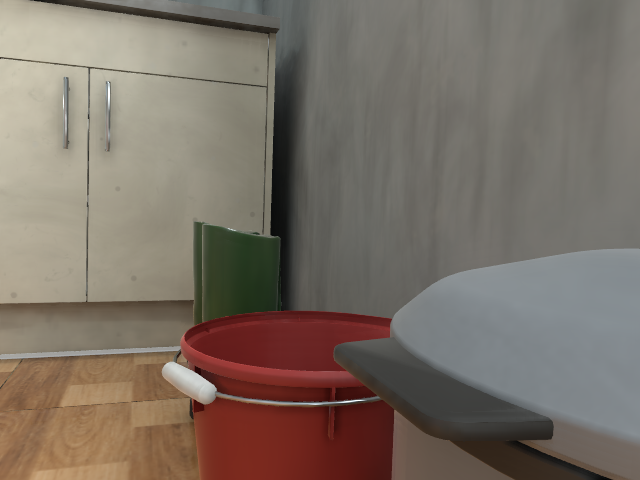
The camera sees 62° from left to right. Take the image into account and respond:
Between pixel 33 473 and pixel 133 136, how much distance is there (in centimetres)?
83.3

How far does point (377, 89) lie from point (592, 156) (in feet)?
1.804

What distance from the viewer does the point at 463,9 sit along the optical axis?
742 millimetres

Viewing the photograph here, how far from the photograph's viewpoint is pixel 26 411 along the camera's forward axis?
1.018 m

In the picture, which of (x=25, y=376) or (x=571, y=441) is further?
(x=25, y=376)

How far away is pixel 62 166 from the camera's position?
130.8cm

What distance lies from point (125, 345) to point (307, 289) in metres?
0.516

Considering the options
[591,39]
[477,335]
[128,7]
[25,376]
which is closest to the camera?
[477,335]

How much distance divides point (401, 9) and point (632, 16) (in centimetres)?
49.9

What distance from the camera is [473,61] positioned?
71.7 centimetres

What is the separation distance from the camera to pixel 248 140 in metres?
1.447

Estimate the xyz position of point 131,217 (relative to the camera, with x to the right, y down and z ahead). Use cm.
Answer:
(-48.2, -5.8, 136.5)

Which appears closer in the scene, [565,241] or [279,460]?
[279,460]

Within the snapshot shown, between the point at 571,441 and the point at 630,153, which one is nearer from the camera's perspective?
the point at 571,441

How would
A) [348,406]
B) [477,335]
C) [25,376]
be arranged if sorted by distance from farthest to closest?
[25,376] > [348,406] > [477,335]

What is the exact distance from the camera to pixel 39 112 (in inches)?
50.58

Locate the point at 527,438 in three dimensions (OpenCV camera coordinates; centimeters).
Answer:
(4.5, 4.3, 11.5)

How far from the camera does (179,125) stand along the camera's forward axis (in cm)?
138.8

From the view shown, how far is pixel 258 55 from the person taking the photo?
1442 millimetres

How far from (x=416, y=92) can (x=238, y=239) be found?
0.372 m

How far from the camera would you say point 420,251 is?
845 mm

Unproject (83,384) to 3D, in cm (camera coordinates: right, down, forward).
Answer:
(-52.3, 32.0, 118.1)

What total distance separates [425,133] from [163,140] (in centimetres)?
79.1
